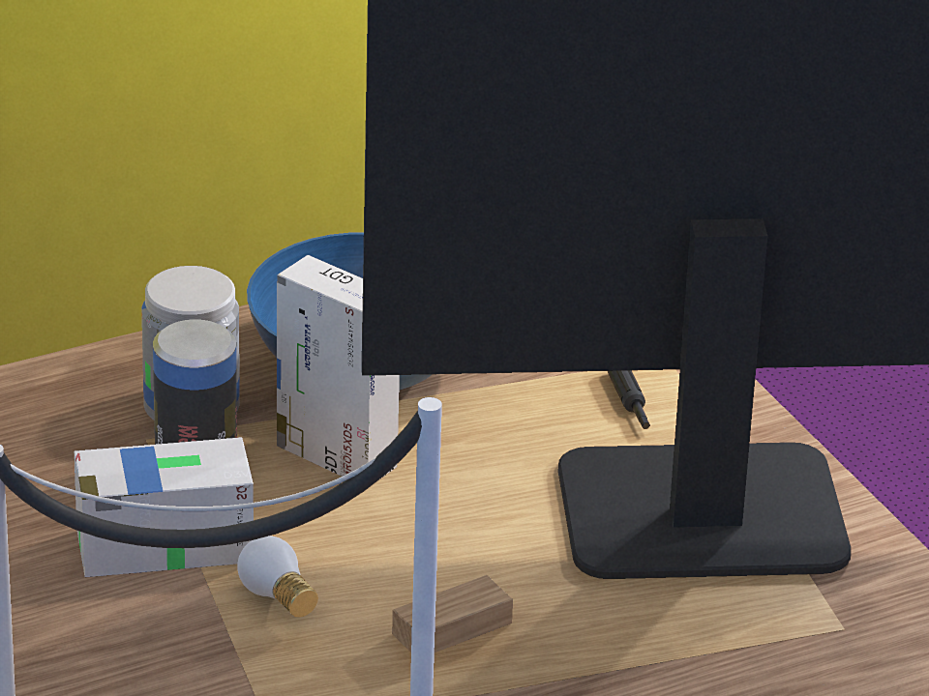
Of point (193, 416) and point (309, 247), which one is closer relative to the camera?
point (193, 416)

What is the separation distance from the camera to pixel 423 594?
2.489m

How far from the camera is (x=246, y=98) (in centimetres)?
336.9

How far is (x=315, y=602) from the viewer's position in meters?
2.807

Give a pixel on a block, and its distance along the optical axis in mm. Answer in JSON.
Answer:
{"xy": [460, 614], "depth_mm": 2793}

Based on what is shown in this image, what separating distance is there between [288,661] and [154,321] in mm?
347

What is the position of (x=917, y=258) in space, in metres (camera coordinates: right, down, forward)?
(0.347, -0.069, 2.828)

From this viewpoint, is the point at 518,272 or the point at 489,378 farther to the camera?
the point at 489,378

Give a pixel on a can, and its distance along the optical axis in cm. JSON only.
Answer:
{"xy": [194, 383], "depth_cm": 290.4}

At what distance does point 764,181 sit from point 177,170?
77.1cm

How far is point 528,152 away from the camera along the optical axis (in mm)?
2749

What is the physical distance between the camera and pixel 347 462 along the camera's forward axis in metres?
2.968

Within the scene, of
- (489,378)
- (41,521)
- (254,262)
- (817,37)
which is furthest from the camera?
(254,262)

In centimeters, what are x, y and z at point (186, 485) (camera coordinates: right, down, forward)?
(-21.3, 10.6, 283.3)

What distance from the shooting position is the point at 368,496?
2959 mm

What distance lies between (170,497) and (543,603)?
298mm

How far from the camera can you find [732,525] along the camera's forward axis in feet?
9.589

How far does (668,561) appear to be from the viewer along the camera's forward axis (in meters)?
2.882

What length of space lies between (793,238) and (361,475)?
20.16 inches
